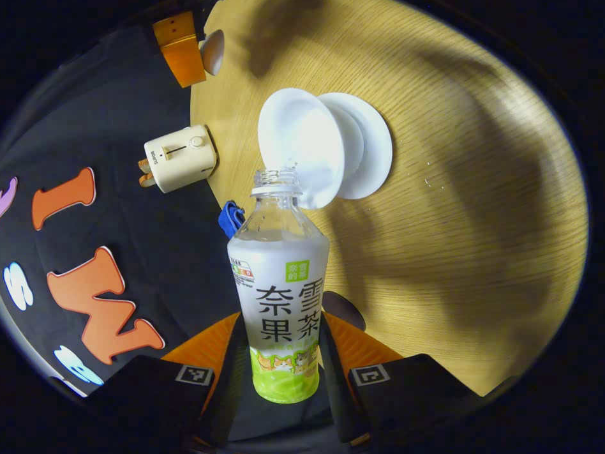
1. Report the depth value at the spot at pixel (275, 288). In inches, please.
Close to 3.9 inches.
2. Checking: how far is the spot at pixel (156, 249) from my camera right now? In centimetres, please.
It's roughly 47.6 centimetres from the lens.
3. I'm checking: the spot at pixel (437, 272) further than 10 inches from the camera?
No
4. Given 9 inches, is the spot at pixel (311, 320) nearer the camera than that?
Yes
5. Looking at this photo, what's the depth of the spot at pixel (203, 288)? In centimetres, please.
I'd say 52.1 centimetres.
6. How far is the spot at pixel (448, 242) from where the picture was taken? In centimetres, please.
I'd say 12.4 centimetres.
